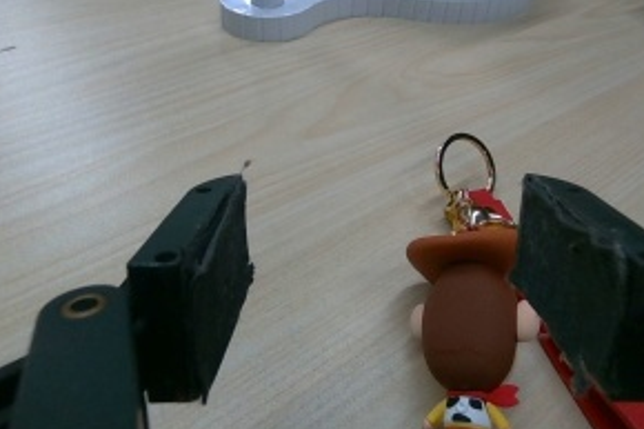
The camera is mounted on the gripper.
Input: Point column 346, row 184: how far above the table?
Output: Roughly 0.0 centimetres
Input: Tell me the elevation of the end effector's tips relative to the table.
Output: Roughly 5.5 centimetres
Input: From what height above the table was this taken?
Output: Roughly 13.6 centimetres
